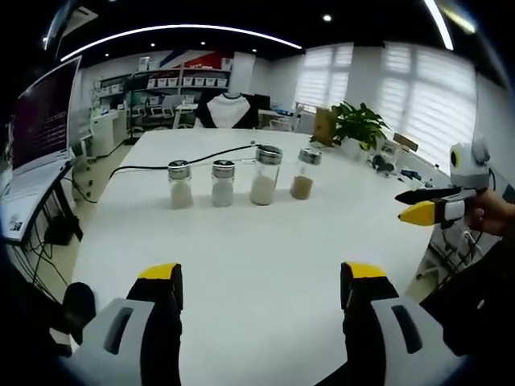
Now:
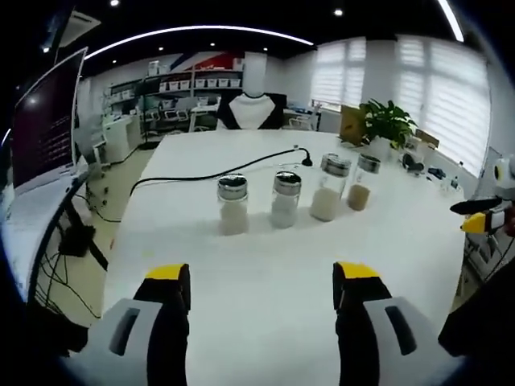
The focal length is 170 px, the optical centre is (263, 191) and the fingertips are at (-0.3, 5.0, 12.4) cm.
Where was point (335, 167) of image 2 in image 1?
[268, 157]
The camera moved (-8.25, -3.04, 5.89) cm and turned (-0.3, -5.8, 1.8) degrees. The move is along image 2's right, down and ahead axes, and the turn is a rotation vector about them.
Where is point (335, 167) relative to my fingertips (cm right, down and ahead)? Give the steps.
Match in image 1: (268, 157)
Lens distortion: too large to triangulate
Depth by eye ≈ 26.3 cm
Right of the camera ≈ 12.2 cm
Down from the camera ≈ -4.0 cm
From the fingertips = (right, down, depth) − fingertips = (12.2, -4.0, 26.3) − (-0.3, 5.0, 12.4) = (12.5, -9.0, 13.9) cm
Would the fingertips close on that exact spot? no
